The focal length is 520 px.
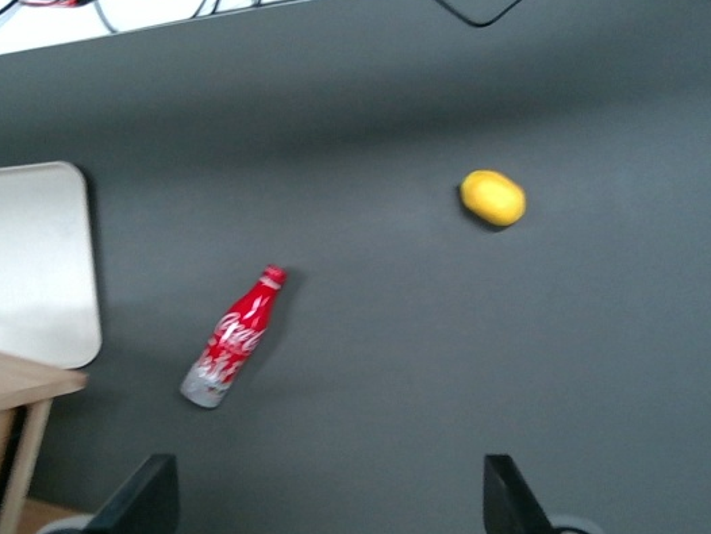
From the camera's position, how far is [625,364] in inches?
26.19

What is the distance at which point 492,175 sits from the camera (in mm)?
645

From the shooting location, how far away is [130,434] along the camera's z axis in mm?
678

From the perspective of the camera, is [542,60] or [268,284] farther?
[542,60]

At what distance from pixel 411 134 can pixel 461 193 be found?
0.333 ft

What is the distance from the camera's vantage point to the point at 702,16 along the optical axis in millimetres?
683

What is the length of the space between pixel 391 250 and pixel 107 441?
1.481 feet

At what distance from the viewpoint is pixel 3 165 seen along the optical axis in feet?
2.286

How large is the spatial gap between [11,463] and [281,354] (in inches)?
12.29

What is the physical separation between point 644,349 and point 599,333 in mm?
62

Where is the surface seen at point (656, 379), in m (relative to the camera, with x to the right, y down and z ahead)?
(0.390, 0.146, 0.663)

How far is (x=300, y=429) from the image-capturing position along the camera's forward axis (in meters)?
0.672

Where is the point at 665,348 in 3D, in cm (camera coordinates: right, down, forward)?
(40.2, 10.5, 66.5)

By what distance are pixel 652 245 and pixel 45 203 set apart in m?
0.799

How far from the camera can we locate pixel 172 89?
2.284ft

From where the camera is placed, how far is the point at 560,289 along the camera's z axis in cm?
67.2

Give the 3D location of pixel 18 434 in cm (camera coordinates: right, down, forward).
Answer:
(-30.0, 14.9, 45.5)

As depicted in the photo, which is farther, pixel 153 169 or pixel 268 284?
pixel 153 169

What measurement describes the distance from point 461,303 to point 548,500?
0.919ft

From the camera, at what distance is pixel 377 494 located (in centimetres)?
66.6
